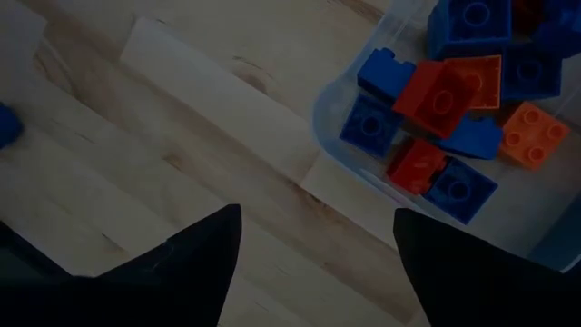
The estimated depth of point <210, 234> from the camera is 7.7 cm.
The distance between the lens and point <458, 134> is 17.1 cm.
From the lens, point <253, 133> is about 23.4 cm away.
Looking through the camera, point <366, 304> is about 22.8 cm away.
Looking through the camera, point <376, 75> is about 18.0 cm away.
Seen from the camera, point <193, 162> lies at a depth of 24.6 cm.
